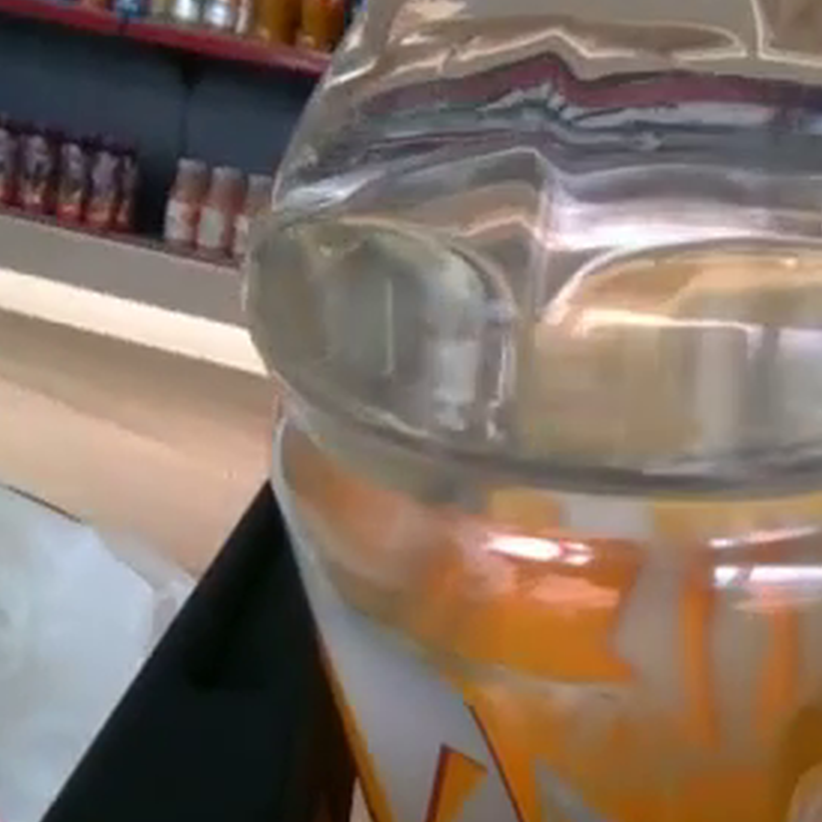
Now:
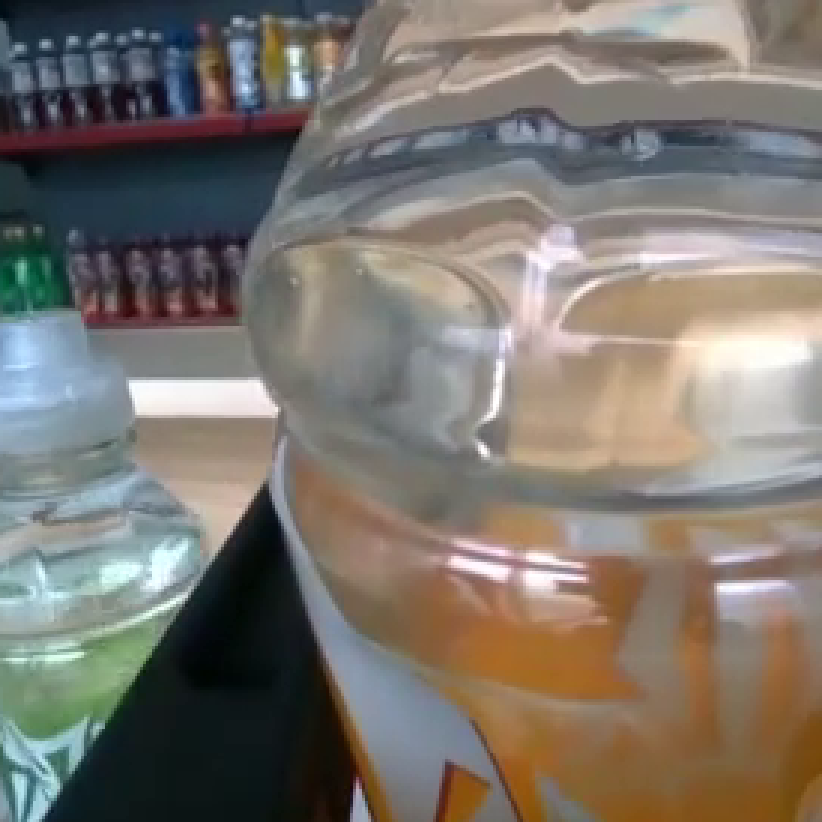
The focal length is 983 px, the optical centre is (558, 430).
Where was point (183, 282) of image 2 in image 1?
[10, 168]
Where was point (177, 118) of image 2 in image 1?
out of view
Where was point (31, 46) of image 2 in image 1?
out of view
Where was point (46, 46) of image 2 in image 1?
out of view
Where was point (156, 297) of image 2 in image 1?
out of view
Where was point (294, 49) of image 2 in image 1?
out of view
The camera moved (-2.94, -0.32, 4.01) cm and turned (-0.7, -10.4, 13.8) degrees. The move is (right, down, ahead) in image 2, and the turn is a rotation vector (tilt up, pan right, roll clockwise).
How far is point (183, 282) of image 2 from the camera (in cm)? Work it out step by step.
In image 1: (10, 168)
Lens distortion: small
Corrected for the turn = (10, 168) rotated by (0.7, 10.4, -13.8) degrees = (179, 284)
Parallax in x = 179 - 183 = -4 px, too small to triangulate
Depth ≈ 198.3 cm
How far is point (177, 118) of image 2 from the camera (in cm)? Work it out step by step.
In image 1: out of view, so can't triangulate
Depth ≈ 189.1 cm
